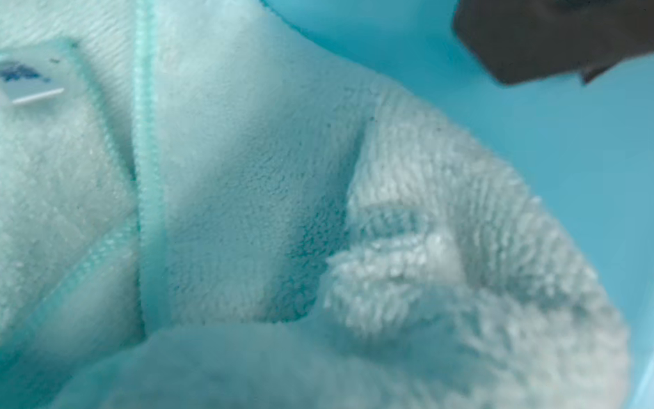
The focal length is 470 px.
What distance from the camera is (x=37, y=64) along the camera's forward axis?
135 mm

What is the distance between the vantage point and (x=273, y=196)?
0.116 meters

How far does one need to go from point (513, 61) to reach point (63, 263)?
0.108 metres

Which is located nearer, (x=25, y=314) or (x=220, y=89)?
(x=25, y=314)

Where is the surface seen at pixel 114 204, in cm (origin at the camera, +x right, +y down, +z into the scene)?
(-5.2, 0.0, 12.3)

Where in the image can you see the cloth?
(290, 322)

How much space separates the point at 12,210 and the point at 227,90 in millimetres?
58

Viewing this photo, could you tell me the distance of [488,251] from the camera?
70 mm

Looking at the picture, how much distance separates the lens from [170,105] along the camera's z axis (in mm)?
133

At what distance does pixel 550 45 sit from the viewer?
7.0 cm

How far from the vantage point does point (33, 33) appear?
5.55 inches

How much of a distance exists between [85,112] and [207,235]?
4.7 cm

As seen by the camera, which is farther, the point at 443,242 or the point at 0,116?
the point at 0,116

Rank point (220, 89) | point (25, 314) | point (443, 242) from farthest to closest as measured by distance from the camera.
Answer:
point (220, 89) → point (25, 314) → point (443, 242)

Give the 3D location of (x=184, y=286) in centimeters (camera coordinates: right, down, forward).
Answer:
(-3.2, 1.8, 11.0)

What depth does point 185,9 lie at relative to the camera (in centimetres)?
14.0

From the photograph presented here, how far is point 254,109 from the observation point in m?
0.131
